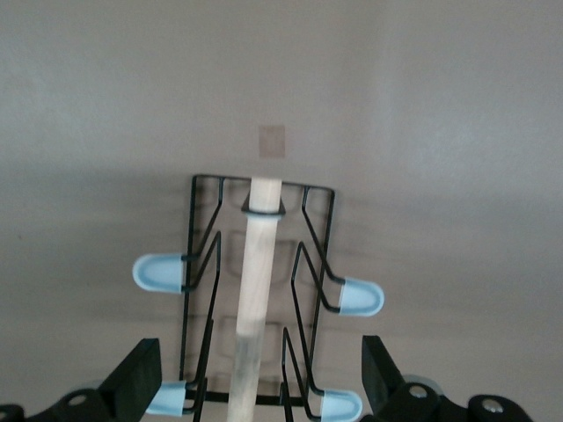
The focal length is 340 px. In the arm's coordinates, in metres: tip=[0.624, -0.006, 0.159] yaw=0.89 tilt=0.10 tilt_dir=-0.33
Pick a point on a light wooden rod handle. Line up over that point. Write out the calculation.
Light wooden rod handle: pixel (251, 290)
Spot straight below the gripper: (264, 306)
Offset right in the picture ≈ -0.007 m
Offset up in the picture ≈ 0.011 m
Picture right, in the arm's axes = (cos(yaw), sin(yaw)) = (cos(0.89), sin(0.89)) = (0.629, 0.777)
Picture up, in the arm's axes = (-sin(yaw), cos(yaw)) = (-0.777, 0.629)
Move = offset right * picture right + offset up * picture up = -0.007 * (0.629, 0.777) + 0.011 * (-0.777, 0.629) = (-0.013, 0.001) m
Target = tip + move = (0.624, -0.006) + (-0.013, 0.001) = (0.611, -0.005) m
Distance to move = sqrt((-0.013)^2 + 0.001^2) = 0.013 m
Lined up already (within 0.02 m)? 0.013 < 0.02, so yes
